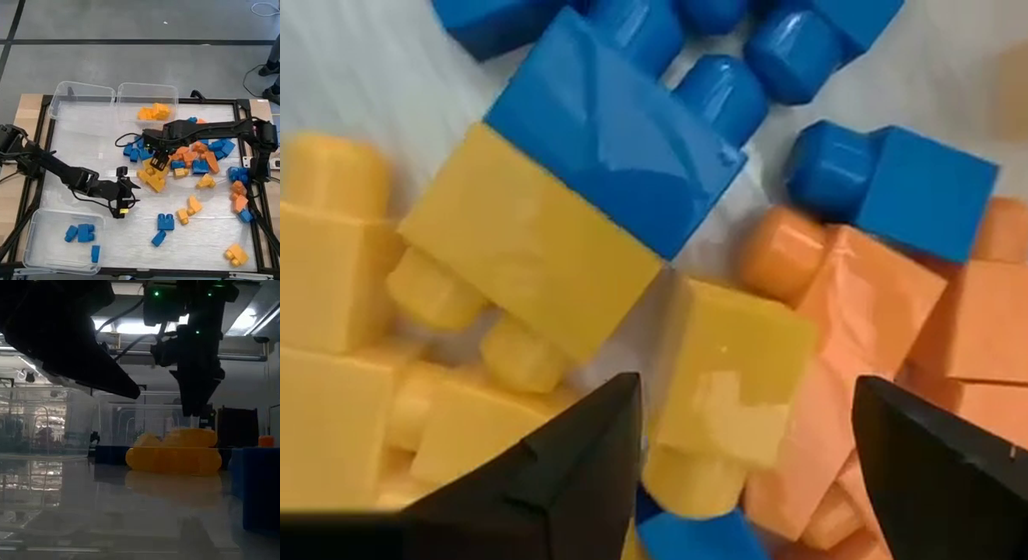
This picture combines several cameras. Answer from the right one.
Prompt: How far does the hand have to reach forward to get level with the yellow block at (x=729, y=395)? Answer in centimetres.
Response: 2.0cm

